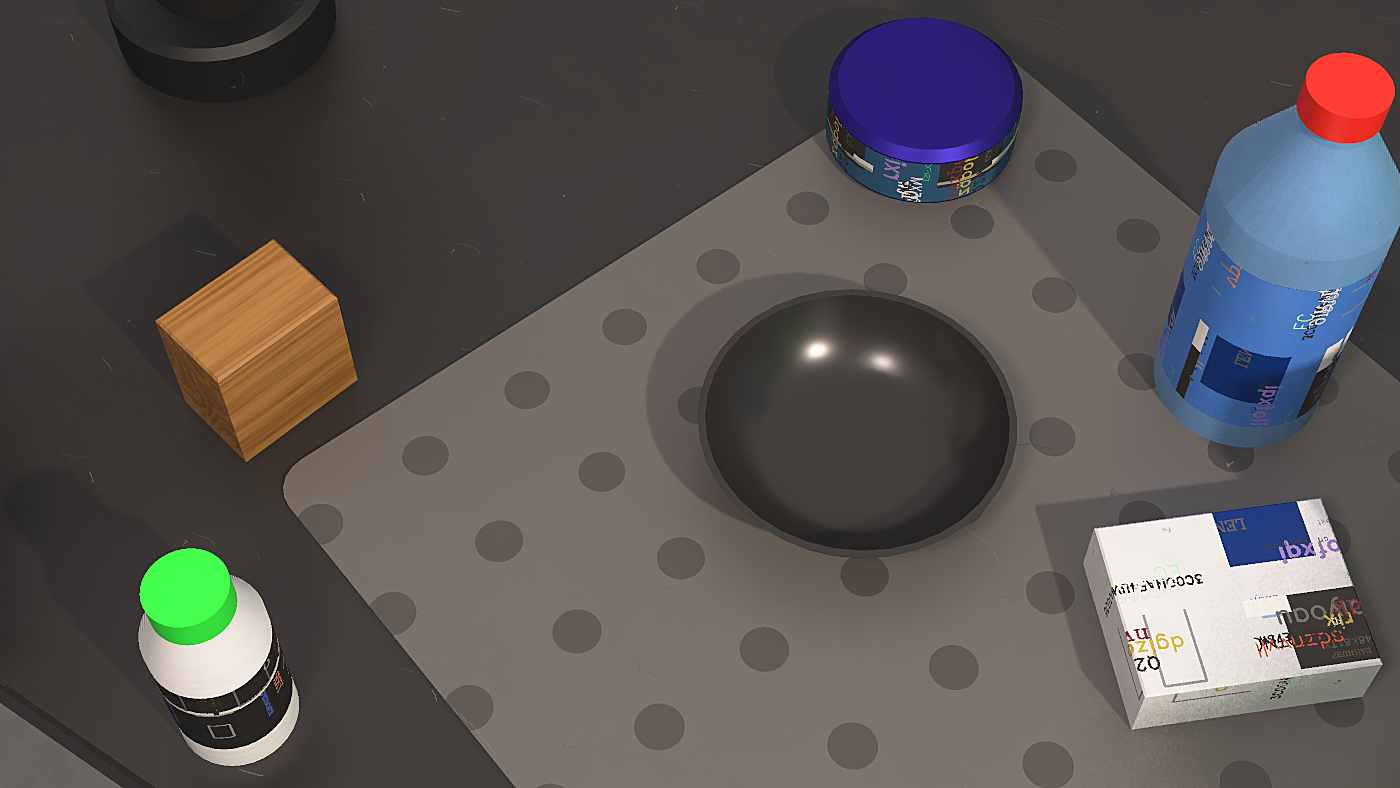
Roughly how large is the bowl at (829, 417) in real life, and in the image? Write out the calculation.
Physical size ≈ 12.4 cm
Edge pixels: (702, 387), (1012, 460)
Size in pixels = √((1012 - 702)² + (460 - 387)²) = 318 px
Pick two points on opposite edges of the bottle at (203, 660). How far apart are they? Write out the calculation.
Physical size ≈ 4.3 cm
Edge pixels: (154, 680), (274, 632)
Size in pixels = √((274 - 154)² + (680 - 632)²) = 129 px
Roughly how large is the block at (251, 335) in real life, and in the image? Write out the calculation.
Physical size ≈ 6.8 cm
Edge pixels: (211, 281), (309, 414)
Size in pixels = √((309 - 211)² + (414 - 281)²) = 165 px
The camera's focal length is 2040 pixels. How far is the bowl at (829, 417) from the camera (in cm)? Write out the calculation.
Depth = focal length · physical size / size in pixels = 2040 · 12.4 / 318 = 79.5 cm
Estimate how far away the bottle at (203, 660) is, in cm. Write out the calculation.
Depth = focal length · physical size / size in pixels = 2040 · 4.3 / 129 = 68.0 cm
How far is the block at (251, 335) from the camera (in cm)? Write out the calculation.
Depth = focal length · physical size / size in pixels = 2040 · 6.8 / 165 = 84.1 cm
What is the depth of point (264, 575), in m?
0.80
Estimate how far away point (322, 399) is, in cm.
83.4
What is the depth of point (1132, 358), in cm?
84.9
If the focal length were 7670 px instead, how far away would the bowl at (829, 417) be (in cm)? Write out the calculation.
Depth = focal length · physical size / size in pixels = 7670 · 12.4 / 318 = 299.1 cm
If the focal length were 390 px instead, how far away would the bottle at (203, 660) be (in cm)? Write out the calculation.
Depth = focal length · physical size / size in pixels = 390 · 4.3 / 129 = 13.0 cm
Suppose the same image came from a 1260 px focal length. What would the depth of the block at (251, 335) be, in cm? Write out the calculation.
Depth = focal length · physical size / size in pixels = 1260 · 6.8 / 165 = 51.9 cm
